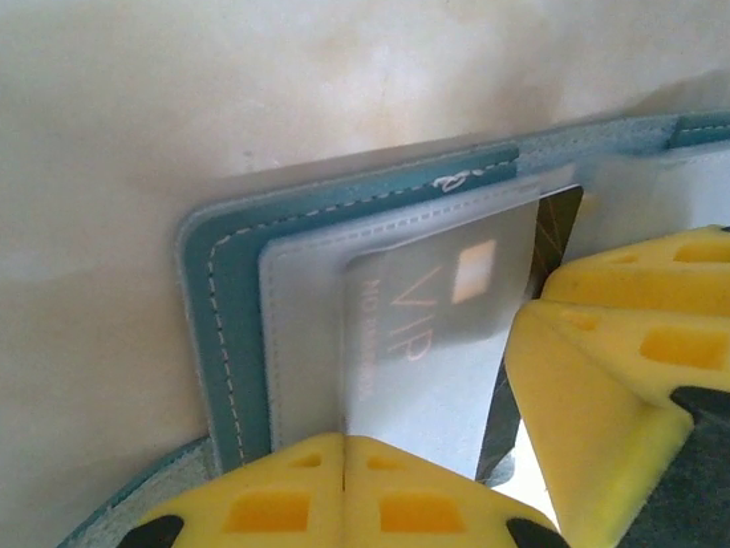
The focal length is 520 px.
Say the depth of pixel [640, 439]. Tell me briefly.
Roughly 6.7 cm from the viewpoint.
Taking 4 cm as the threshold, is pixel [215, 406] beyond it from the camera? True or false?
True
Could you estimate how far pixel [721, 540] is from the camera? Answer in a sentence.
Its depth is about 6.6 cm.
From where this photo was taken, how far away is pixel [528, 453]? Tell me briefly.
Looks like 13.6 cm.
how far between pixel [530, 5] and pixel [528, 453]
Tell me briefly.
Close to 10.5 cm.
Taking 10 cm as the threshold, is pixel [205, 125] beyond it from the camera? True or false?
False
Between pixel [215, 406] and pixel [205, 125], what's the distance? Tell me briefly.
Just about 4.1 cm.
How far does the camera sit from pixel [230, 328]? Answer in a sentence.
Pixel [230, 328] sits about 7.2 cm away.
